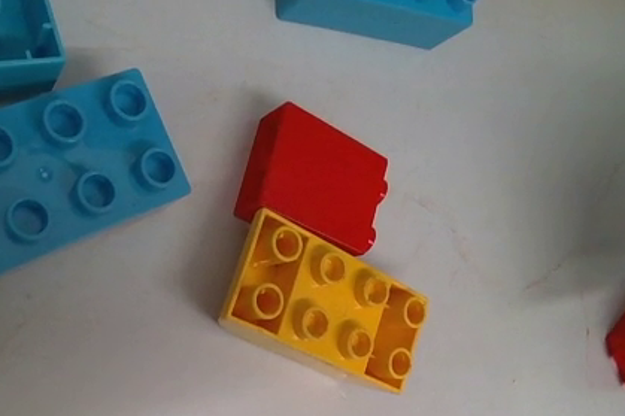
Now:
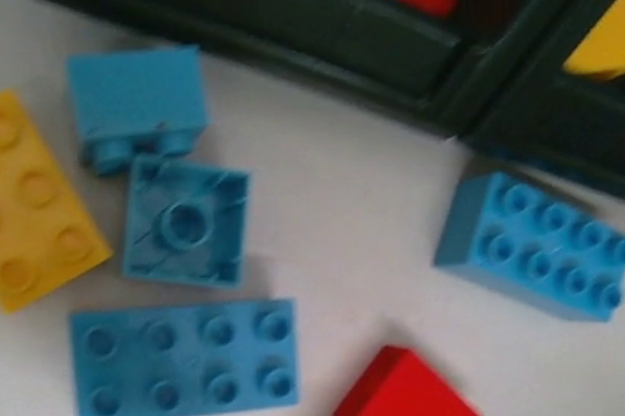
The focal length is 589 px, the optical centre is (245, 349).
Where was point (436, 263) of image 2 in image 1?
[279, 10]
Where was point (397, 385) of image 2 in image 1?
[290, 146]
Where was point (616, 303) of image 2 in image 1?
out of view
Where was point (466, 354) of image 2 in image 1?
[346, 109]
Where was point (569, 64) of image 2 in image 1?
out of view
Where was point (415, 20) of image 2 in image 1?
out of view
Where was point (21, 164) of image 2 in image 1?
out of view
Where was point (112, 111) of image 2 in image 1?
out of view
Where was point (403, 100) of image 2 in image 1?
out of view
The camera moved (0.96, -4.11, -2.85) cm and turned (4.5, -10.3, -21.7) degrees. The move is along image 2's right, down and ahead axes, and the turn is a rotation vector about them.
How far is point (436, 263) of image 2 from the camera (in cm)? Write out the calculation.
Match in image 1: (279, 10)
Lens distortion: small
With the camera's turn undone = (279, 10) rotated by (-4.5, 10.3, 21.7) degrees = (498, 111)
Shift in y = 111 - 263 = -152 px
Pixels from centre = 111 - 349 = -238 px
Depth = (focal length · move down - pixels from centre · move ahead) / shift = (589 · (-4.11) - (-238) · (-2.85)) / (-152) = (-2420.79 - 678.3) / (-152) = -3099.09 / (-152) = 20.4 cm
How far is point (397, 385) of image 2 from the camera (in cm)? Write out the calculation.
Match in image 1: (290, 146)
Lens distortion: small
With the camera's turn undone = (290, 146) rotated by (-4.5, 10.3, 21.7) degrees = (460, 240)
Shift in y = 240 - 385 = -145 px
Pixels from centre = 240 - 349 = -109 px
Depth = (focal length · move down - pixels from centre · move ahead) / shift = (589 · (-4.11) - (-109) · (-2.85)) / (-145) = (-2420.79 - 310.65) / (-145) = -2731.44 / (-145) = 18.8 cm
